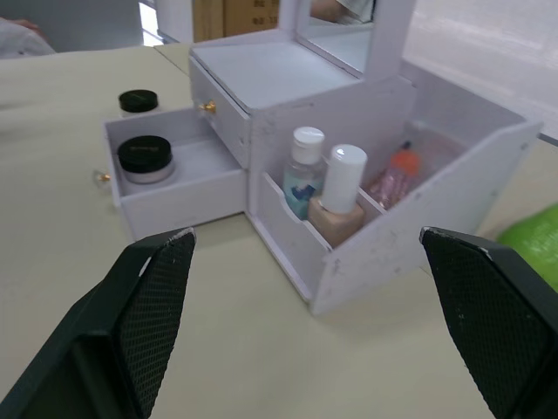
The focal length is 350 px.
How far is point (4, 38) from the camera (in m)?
0.933
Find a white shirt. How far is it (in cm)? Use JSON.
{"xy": [20, 43], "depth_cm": 94.7}
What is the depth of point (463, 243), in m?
0.082
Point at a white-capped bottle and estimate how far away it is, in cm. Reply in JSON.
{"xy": [336, 214], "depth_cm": 24.1}
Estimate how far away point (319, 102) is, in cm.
27.9
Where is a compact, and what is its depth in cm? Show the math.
Pixel: (146, 154)
Opposite edges: (120, 164), (171, 155)
Apparent span = √((171 − 120)² + (164 − 155)²) = 52 px
Physical span ≈ 4.9 cm
Depth = focal length × physical span / apparent span = 350 × 4.9 / 52 = 33.0 cm
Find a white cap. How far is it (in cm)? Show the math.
Pixel: (343, 176)
Opposite edges: (335, 213), (351, 145)
Apparent span = √((351 − 335)² + (213 − 145)²) = 70 px
Physical span ≈ 4.7 cm
Depth = focal length × physical span / apparent span = 350 × 4.7 / 70 = 23.5 cm
